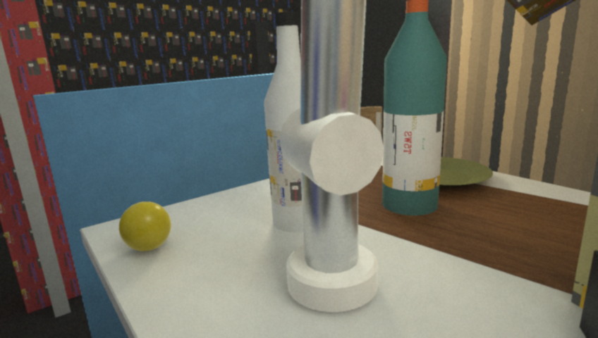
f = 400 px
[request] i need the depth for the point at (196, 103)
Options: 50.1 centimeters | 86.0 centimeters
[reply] 86.0 centimeters
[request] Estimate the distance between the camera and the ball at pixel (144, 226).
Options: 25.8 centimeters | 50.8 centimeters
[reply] 50.8 centimeters
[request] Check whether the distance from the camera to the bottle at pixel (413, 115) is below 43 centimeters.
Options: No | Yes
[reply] No
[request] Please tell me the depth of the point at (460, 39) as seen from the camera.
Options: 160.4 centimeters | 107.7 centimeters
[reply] 107.7 centimeters
